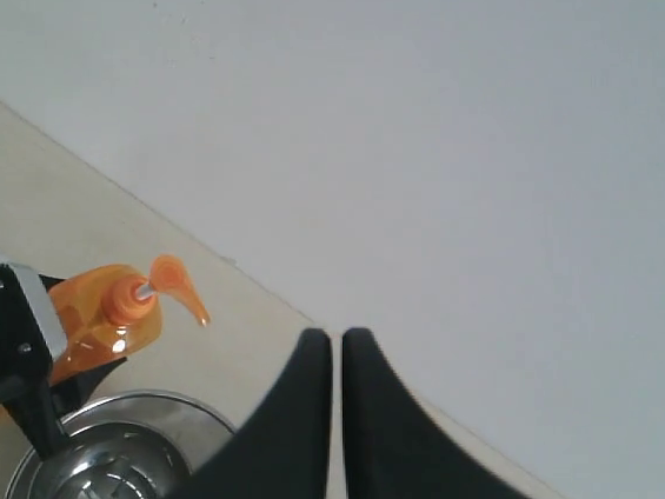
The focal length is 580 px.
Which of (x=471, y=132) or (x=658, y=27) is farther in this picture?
(x=471, y=132)

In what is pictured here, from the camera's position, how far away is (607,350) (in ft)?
2.141

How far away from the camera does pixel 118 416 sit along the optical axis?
55.8cm

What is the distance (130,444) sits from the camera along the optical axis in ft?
1.830

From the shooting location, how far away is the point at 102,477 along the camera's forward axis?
0.547 m

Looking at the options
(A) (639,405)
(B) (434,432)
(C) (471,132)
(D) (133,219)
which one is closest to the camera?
(B) (434,432)

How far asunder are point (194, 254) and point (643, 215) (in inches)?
22.09

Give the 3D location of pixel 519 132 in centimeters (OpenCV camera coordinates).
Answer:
(18.5, -11.6, 56.6)

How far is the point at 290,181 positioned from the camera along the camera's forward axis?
722mm

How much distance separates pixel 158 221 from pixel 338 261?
0.273 metres

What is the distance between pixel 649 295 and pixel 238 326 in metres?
0.482

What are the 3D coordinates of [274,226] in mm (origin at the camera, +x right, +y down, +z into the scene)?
(-77, -31, 770)

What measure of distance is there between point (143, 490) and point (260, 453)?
54.2 centimetres

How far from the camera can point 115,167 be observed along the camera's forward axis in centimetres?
83.6

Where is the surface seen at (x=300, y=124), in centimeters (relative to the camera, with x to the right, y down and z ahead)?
(-3.7, -14.7, 67.1)

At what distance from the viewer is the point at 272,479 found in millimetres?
68

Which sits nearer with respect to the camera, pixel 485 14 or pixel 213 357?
pixel 485 14

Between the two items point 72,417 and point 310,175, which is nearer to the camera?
point 72,417

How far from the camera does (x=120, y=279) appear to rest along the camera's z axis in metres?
0.466

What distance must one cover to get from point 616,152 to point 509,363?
0.301 meters

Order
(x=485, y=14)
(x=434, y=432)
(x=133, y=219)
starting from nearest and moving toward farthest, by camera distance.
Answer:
(x=434, y=432), (x=485, y=14), (x=133, y=219)

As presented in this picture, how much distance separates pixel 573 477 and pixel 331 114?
1.852ft

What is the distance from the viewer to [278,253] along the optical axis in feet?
2.597
